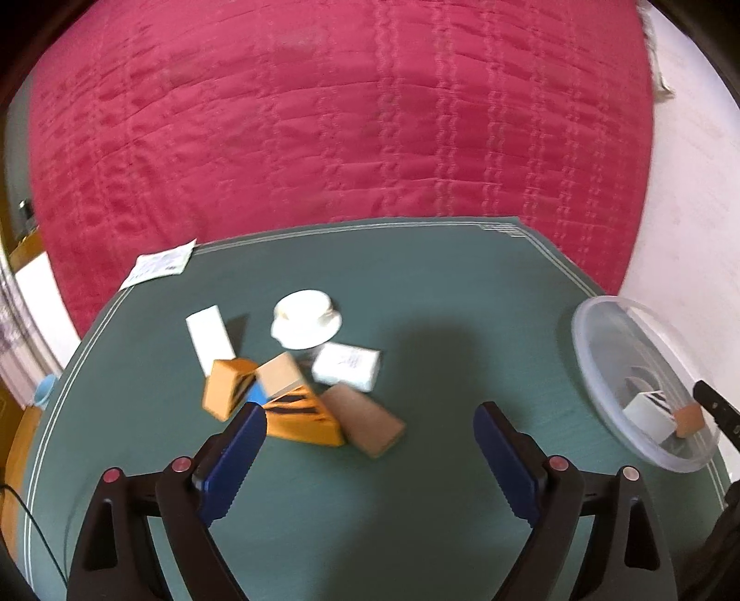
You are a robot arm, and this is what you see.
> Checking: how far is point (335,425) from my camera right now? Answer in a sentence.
The estimated depth of point (335,425) from the camera is 0.161 meters.
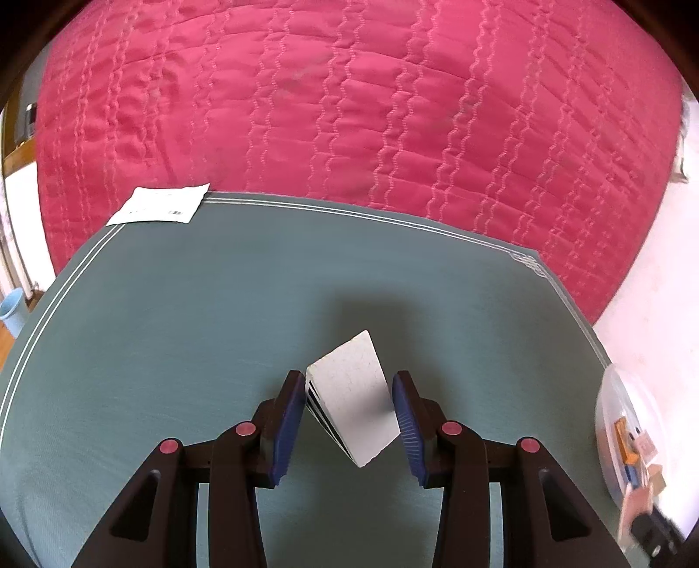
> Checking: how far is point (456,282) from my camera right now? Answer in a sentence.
The estimated depth of point (456,282) from the camera is 0.310 meters.
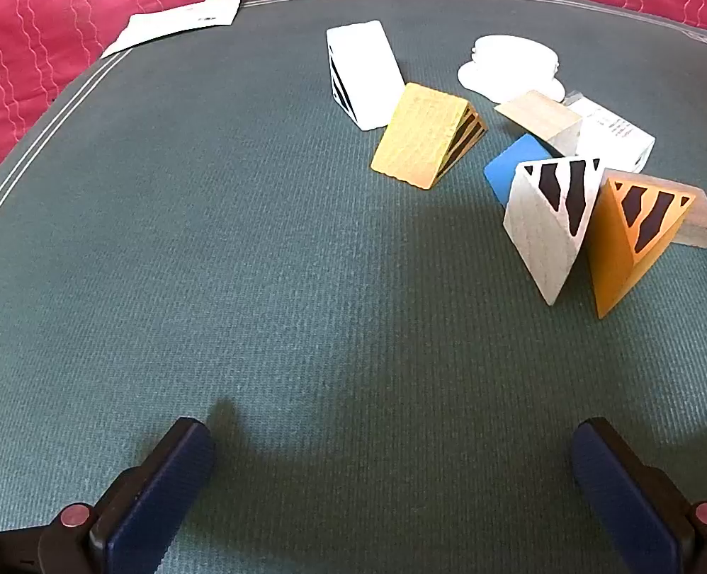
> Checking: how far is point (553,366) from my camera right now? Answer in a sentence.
The estimated depth of point (553,366) from the camera is 0.123 meters.
